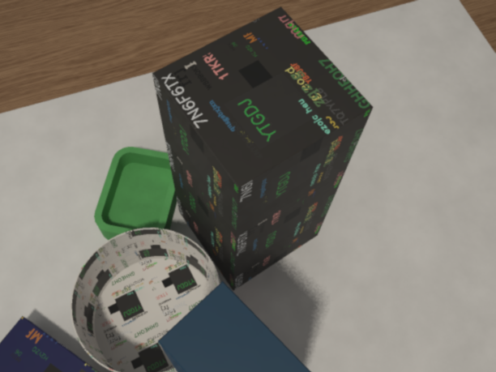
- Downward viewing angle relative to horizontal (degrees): 64
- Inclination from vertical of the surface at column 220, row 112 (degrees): 90
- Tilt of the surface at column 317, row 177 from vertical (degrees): 0
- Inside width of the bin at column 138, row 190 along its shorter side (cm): 6.2
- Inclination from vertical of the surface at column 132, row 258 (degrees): 3
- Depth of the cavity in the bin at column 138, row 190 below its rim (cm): 2.5
